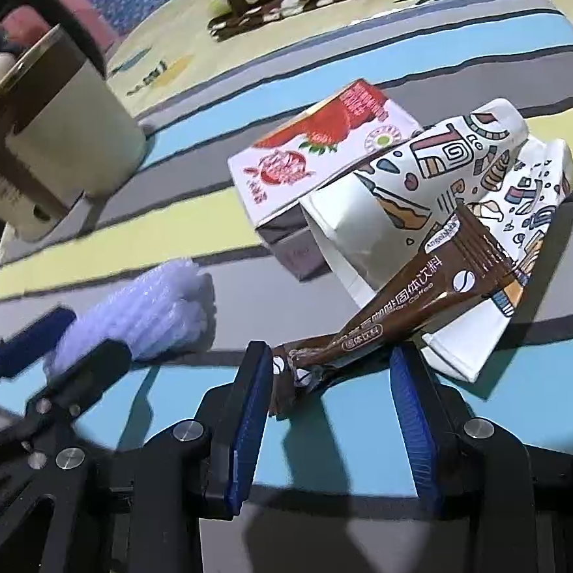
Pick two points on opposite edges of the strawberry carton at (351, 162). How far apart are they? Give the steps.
True span ≈ 7.1 cm
Edges: (254, 227), (415, 120)
Span in the image = sqrt((415 - 254)^2 + (227 - 120)^2) = 193 px
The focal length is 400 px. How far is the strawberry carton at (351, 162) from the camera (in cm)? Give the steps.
Depth = focal length * true span / span in the image = 400 * 7.1 / 193 = 14.7 cm
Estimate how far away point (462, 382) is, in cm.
11.5
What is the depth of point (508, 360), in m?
0.113
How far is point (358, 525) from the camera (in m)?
0.103
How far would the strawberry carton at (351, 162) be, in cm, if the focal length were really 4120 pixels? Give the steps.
Depth = focal length * true span / span in the image = 4120 * 7.1 / 193 = 151.6 cm
